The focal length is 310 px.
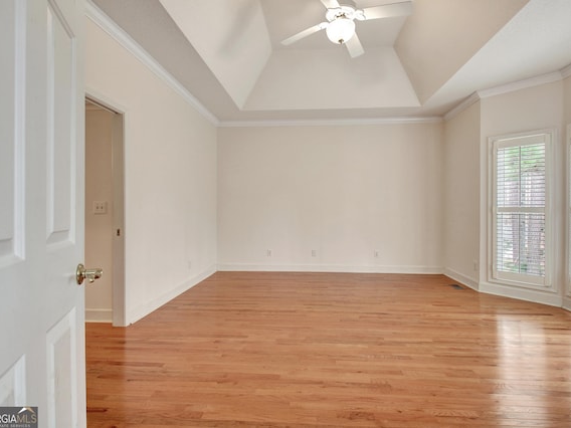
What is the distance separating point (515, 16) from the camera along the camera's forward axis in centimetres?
253

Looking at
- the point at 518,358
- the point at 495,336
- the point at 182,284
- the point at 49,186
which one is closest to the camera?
the point at 49,186

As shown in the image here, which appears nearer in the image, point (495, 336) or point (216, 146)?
point (495, 336)

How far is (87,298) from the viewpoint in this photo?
3.22 meters

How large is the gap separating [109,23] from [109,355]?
2.73 m

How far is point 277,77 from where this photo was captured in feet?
15.6

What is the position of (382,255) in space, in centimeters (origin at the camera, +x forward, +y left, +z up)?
(555, -177, -76)

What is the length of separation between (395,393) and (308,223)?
393 centimetres

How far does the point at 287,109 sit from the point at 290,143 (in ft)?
2.72

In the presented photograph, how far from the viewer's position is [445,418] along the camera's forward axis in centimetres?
167

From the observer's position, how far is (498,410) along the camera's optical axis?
1.73m

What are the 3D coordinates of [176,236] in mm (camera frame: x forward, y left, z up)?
(4102, 1430, -298)

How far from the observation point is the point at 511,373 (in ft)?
6.93

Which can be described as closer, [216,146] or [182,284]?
[182,284]

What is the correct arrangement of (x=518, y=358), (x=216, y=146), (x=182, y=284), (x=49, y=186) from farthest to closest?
(x=216, y=146) → (x=182, y=284) → (x=518, y=358) → (x=49, y=186)

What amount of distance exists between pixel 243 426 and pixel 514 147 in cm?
446

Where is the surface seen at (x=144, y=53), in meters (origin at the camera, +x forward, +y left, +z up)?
(3.19, 1.44, 1.64)

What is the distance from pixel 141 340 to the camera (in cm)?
276

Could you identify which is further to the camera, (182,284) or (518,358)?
(182,284)

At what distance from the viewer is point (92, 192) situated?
3.34m

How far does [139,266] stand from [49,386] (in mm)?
2620

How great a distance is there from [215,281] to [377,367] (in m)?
3.30

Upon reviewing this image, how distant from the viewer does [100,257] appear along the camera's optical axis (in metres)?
3.31
